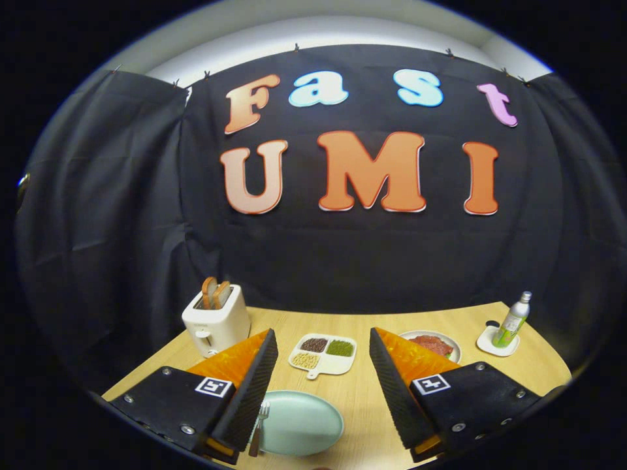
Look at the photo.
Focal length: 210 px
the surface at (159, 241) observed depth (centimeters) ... 73.3
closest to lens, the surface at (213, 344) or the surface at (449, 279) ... surface at (213, 344)
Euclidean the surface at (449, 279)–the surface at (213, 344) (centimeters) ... 76.5
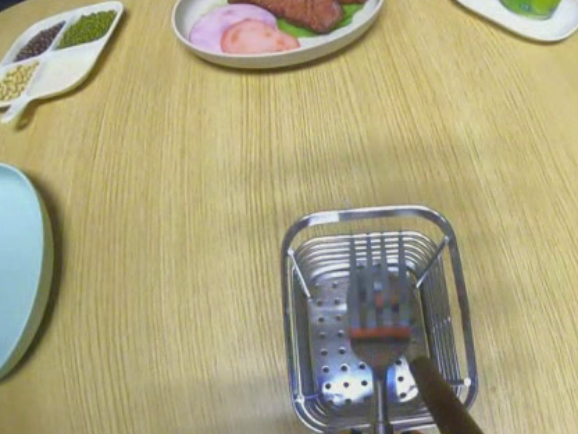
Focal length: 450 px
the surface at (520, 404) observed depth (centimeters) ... 24.0
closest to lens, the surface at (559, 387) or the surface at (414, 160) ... surface at (559, 387)
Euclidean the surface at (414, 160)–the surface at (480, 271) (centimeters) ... 10.4
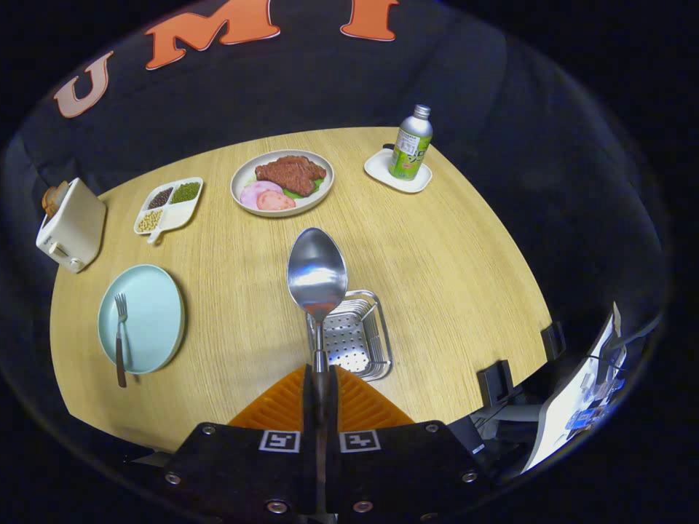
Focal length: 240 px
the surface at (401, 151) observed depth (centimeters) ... 42.2
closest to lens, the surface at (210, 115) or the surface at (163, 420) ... surface at (163, 420)
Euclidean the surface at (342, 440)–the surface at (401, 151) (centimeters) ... 49.6
